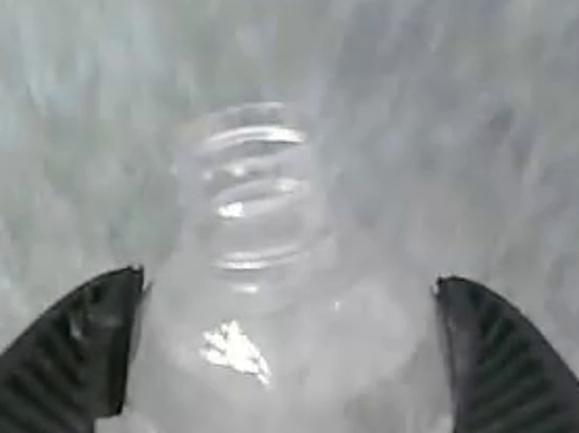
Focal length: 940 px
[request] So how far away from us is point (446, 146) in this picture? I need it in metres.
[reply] about 0.198 m
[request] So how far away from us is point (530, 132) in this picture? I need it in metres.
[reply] about 0.198 m
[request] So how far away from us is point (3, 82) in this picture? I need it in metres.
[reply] about 0.185 m
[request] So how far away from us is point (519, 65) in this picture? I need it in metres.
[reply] about 0.192 m
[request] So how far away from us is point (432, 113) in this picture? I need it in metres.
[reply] about 0.195 m
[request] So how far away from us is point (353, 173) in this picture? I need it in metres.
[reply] about 0.198 m
